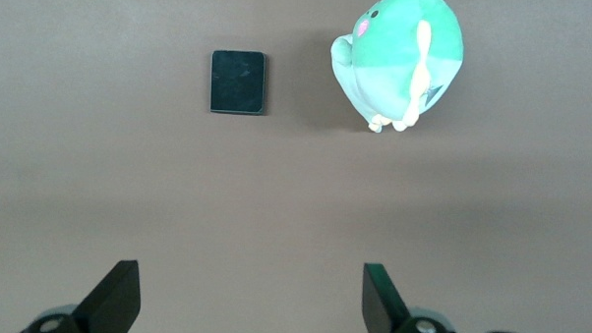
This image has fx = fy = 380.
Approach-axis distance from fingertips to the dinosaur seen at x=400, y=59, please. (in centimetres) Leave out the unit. 18.7
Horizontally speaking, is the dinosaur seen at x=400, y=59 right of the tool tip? yes
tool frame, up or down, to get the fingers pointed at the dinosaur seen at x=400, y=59 up
